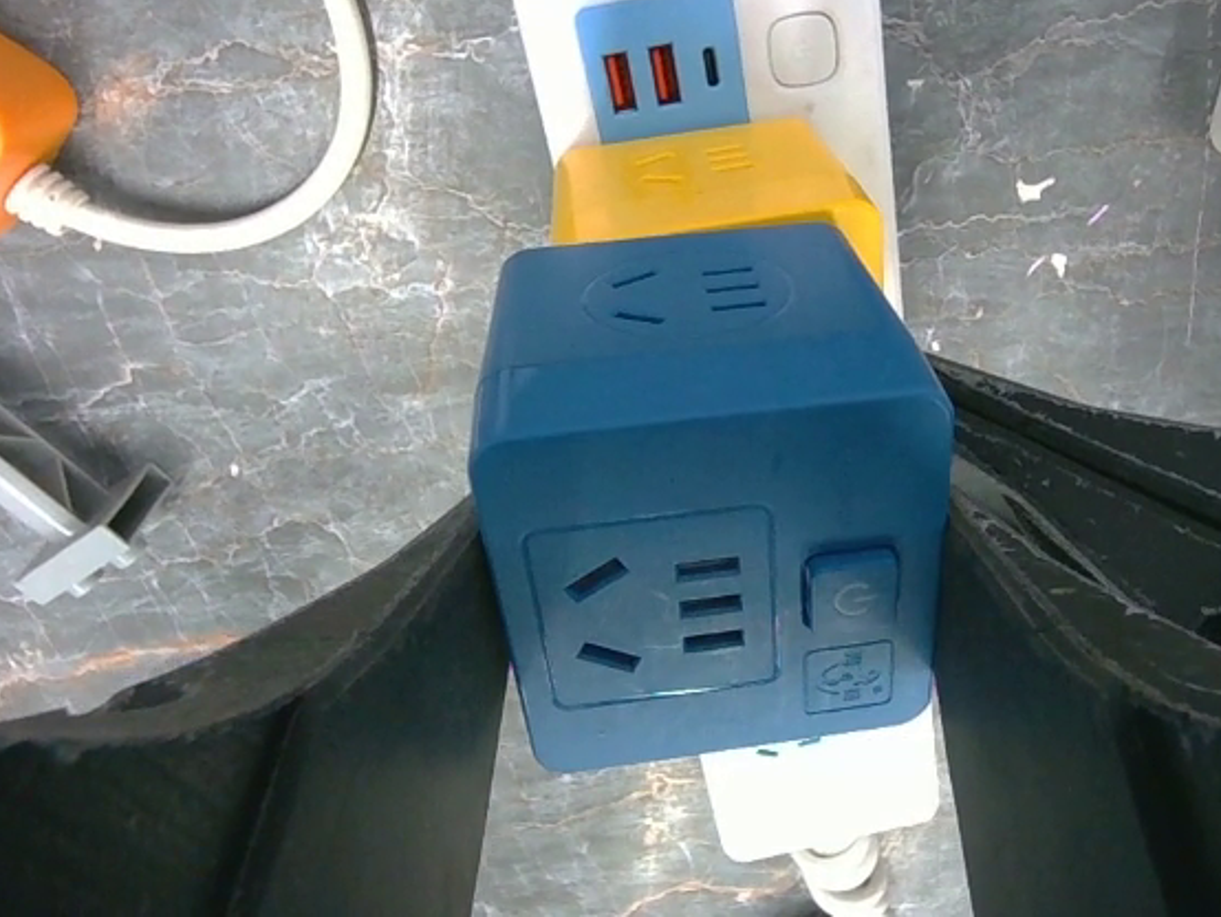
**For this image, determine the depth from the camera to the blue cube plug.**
roughly 11.3 centimetres

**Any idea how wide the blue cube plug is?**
roughly 5.7 centimetres

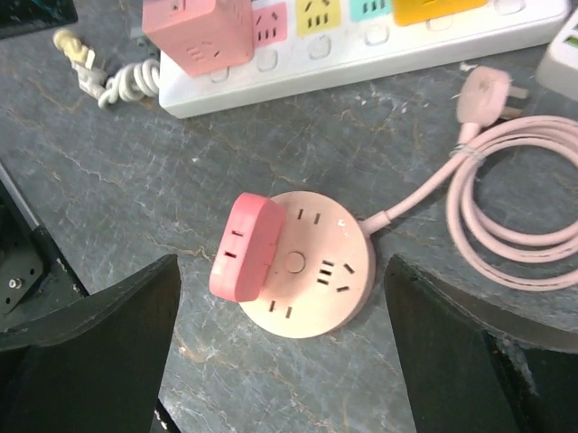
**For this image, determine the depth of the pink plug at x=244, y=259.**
roughly 21.9 centimetres

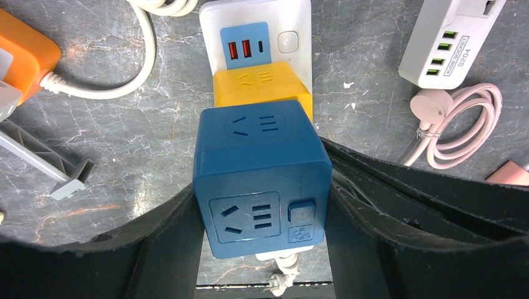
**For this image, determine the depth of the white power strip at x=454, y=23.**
roughly 21.3 centimetres

